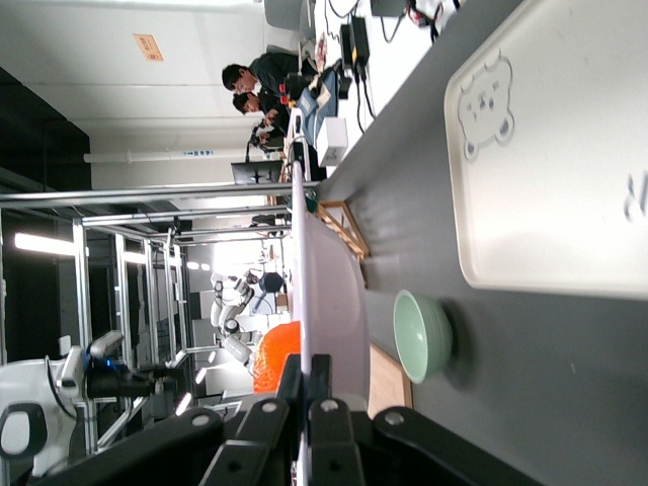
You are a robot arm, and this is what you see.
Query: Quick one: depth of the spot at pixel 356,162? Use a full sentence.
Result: The camera sees the spot at pixel 356,162 at a depth of 40.5 inches.
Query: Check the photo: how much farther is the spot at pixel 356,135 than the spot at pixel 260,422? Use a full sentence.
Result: The distance from the camera to the spot at pixel 356,135 minus the distance to the spot at pixel 260,422 comes out to 36.9 inches.
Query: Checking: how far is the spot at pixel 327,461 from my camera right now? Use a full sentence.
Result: The estimated depth of the spot at pixel 327,461 from the camera is 3.5 inches.
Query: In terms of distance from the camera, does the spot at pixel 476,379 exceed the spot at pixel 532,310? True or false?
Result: True
